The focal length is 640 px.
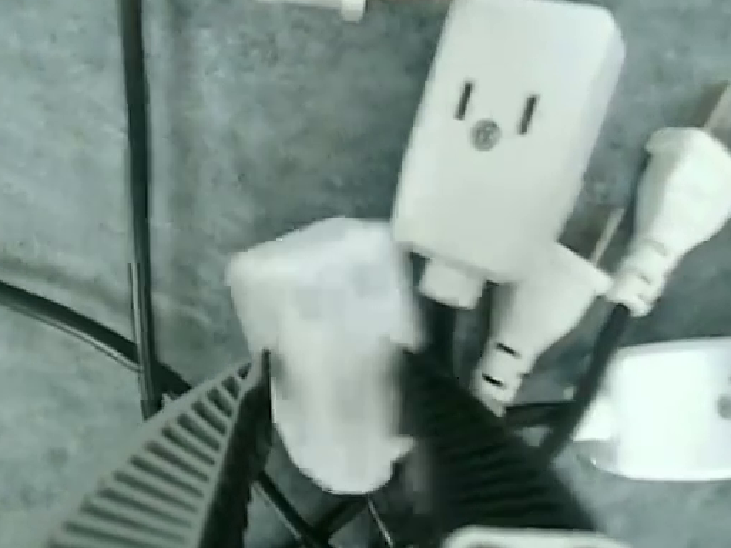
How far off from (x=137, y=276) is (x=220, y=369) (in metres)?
0.028

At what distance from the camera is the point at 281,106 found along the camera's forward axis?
128 millimetres

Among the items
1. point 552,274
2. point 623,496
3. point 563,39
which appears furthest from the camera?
point 623,496

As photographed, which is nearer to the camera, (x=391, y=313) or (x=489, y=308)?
(x=391, y=313)

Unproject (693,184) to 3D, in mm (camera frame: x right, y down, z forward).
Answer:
(67, -18, 135)

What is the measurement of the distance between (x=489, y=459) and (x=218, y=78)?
0.085 metres

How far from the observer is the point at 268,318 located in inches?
4.44

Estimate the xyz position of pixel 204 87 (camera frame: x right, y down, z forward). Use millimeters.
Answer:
(-31, -36, 124)

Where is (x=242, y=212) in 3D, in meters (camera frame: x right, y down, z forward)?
(-0.025, -0.013, 0.131)

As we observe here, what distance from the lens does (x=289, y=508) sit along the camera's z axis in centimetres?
14.6

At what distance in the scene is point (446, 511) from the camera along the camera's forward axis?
0.276ft

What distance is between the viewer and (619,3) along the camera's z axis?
0.137 m

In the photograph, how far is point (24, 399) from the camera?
131mm

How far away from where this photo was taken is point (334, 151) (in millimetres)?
132

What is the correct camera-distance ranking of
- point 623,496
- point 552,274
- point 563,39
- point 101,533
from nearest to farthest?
1. point 101,533
2. point 563,39
3. point 552,274
4. point 623,496

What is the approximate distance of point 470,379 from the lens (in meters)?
0.150

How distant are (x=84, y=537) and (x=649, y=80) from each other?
0.450 feet

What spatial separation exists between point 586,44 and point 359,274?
0.055 metres

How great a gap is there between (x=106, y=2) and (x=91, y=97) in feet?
0.058

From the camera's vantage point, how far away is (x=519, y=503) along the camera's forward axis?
0.086m

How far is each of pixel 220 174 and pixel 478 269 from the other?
5.5 cm

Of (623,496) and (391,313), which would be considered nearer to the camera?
(391,313)
